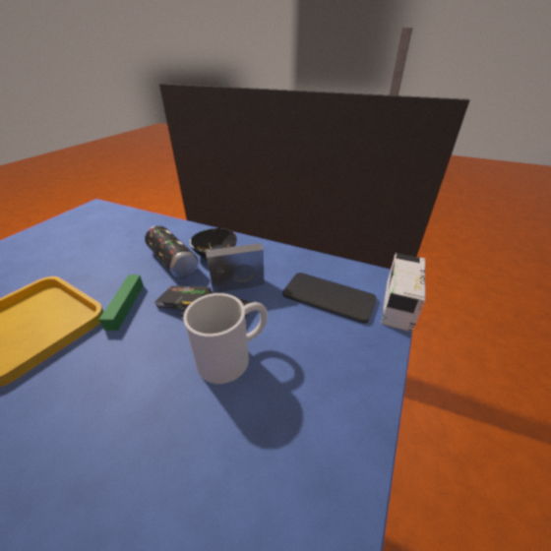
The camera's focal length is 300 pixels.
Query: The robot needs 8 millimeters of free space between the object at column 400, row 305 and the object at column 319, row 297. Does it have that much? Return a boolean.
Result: true
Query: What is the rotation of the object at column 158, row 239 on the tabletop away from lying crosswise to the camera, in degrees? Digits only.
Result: 51
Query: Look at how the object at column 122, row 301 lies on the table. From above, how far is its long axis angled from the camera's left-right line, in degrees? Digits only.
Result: 89
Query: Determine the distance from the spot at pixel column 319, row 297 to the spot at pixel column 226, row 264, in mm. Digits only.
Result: 162
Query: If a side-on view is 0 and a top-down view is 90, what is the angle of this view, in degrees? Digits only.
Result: 37
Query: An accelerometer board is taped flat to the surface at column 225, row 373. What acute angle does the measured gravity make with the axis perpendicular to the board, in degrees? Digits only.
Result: 90
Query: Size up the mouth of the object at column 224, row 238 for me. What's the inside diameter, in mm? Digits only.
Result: 90
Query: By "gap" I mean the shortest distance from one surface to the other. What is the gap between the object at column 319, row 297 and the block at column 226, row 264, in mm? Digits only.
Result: 39
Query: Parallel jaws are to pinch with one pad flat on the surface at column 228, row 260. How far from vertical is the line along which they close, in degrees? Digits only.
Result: 89
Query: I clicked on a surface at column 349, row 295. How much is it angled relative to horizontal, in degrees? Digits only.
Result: 0
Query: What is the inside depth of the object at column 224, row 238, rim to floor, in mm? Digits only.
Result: 29
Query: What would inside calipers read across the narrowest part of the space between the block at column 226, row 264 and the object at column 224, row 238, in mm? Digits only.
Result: 58
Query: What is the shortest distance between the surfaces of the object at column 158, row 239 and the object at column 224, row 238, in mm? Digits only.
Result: 7
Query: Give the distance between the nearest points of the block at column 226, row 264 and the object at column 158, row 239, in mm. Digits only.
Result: 49
